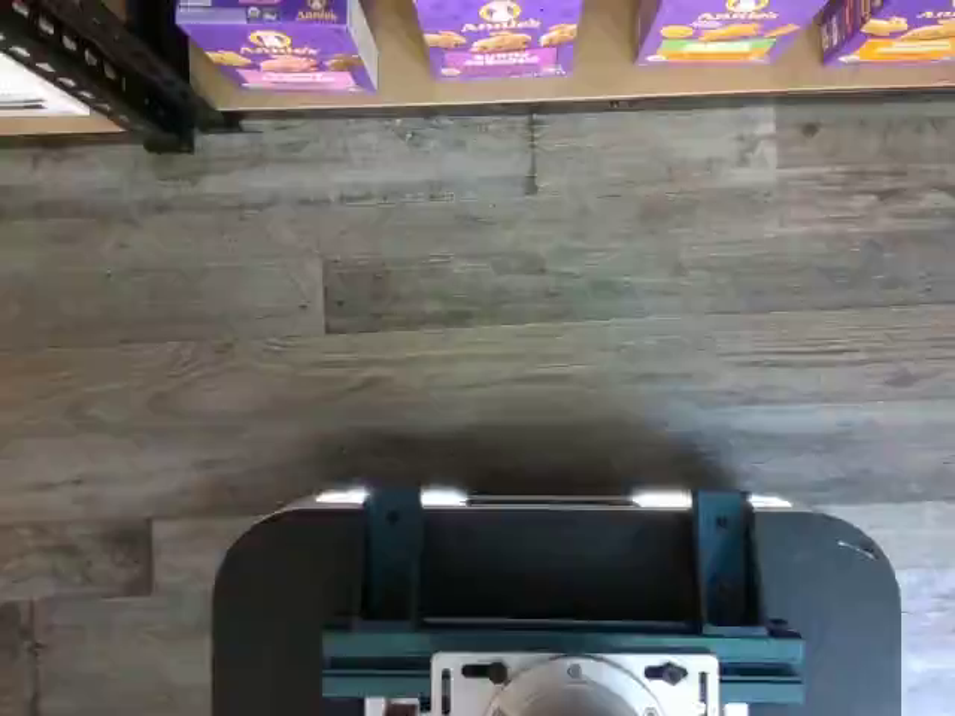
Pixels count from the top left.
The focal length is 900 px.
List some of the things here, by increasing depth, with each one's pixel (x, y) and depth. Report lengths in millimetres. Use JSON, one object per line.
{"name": "purple snack box", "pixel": [284, 45], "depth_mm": 770}
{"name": "purple snack box", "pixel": [464, 39], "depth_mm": 811}
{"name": "white paper", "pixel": [24, 93], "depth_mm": 856}

